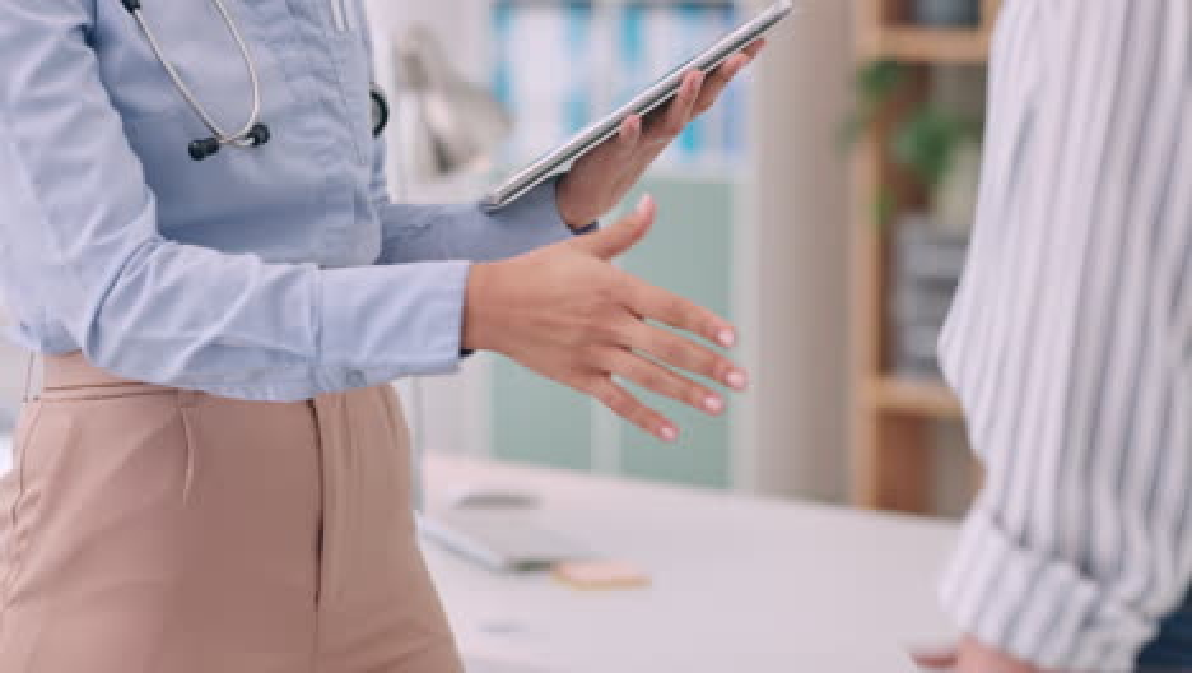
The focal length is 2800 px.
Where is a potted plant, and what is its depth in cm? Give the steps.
Pixel: (918, 144)
Endpoints: (862, 67), (969, 217)
Apparent size = √((969 - 862)² + (217 - 67)²) = 184 px
True size ≈ 26.6 cm
Distance = focal length · true size / apparent size = 2800 · 26.6 / 184 = 404.8 cm
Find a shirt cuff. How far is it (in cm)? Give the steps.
Pixel: (393, 319)
Endpoints: (322, 332), (462, 309)
Apparent size = √((462 - 322)² + (332 - 309)²) = 142 px
True size ≈ 8.8 cm
Distance = focal length · true size / apparent size = 2800 · 8.8 / 142 = 173.5 cm
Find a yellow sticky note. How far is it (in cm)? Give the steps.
Pixel: (599, 577)
Endpoints: (553, 572), (648, 579)
Apparent size = √((648 - 553)² + (579 - 572)²) = 95 px
True size ≈ 8.5 cm
Distance = focal length · true size / apparent size = 2800 · 8.5 / 95 = 250.5 cm
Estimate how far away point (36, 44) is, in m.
1.79
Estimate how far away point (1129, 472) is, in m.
1.58
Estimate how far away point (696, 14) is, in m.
4.34
